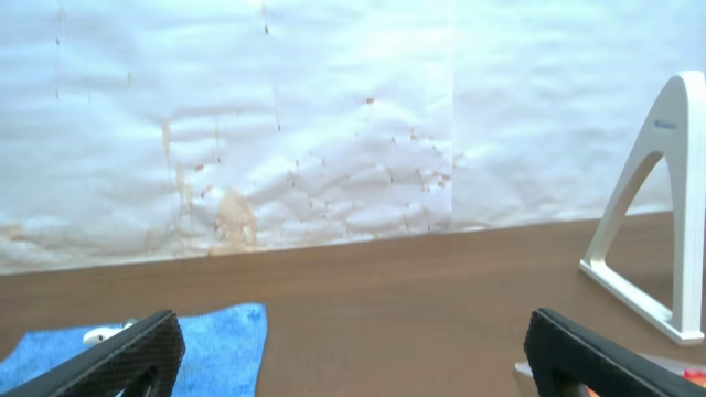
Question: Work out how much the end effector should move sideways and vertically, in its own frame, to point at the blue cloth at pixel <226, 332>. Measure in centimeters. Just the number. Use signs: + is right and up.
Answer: -16.1, -26.7

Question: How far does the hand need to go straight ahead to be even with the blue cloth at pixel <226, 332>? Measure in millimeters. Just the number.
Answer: 237

